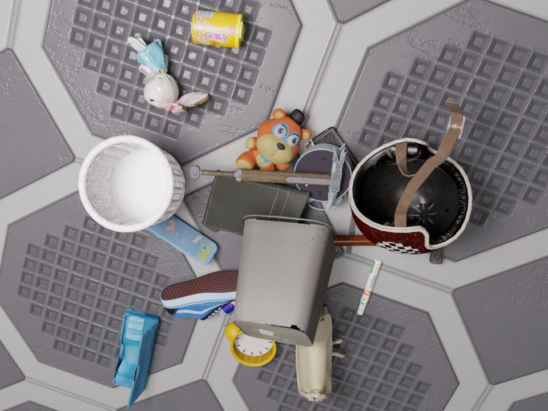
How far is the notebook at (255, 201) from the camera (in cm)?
117.4
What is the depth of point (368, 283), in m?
1.230
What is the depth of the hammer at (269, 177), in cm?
109.3
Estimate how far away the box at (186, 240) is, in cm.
123.0
